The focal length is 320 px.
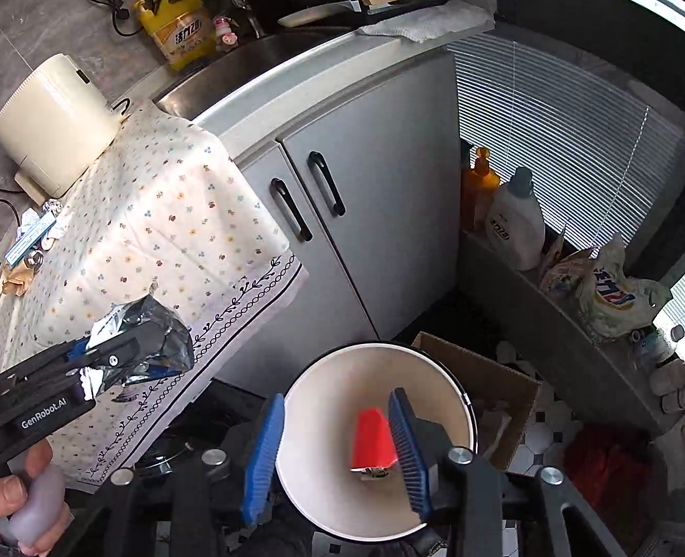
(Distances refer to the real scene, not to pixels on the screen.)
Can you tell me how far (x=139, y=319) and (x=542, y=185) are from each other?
0.749m

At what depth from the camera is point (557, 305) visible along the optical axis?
2.041 ft

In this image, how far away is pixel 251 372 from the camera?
24.37 inches

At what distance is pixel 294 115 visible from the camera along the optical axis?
324 millimetres

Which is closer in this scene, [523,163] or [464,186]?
[523,163]

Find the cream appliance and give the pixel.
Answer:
(58,125)

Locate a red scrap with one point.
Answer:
(374, 439)

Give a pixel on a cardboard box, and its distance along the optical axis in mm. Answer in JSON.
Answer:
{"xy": [495, 374], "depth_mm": 576}

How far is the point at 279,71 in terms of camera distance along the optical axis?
0.347 meters

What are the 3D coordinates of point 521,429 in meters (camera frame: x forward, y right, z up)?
(0.487, 0.345, -0.276)

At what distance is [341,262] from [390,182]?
0.169 metres

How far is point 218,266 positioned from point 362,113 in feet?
0.896

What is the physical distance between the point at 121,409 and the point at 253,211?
1.214ft

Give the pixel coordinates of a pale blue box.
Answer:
[32,231]

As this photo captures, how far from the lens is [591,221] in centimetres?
52.3

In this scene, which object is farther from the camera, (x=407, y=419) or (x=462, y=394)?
(x=462, y=394)

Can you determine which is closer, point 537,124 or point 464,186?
point 537,124

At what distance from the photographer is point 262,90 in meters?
0.326

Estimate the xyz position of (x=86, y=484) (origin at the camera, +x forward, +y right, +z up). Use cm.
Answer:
(36.9, -50.8, -38.6)

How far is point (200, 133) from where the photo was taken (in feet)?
0.954

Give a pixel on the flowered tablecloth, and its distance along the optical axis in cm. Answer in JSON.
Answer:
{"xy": [169, 228], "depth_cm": 30.3}

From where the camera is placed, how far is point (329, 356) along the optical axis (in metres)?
0.378
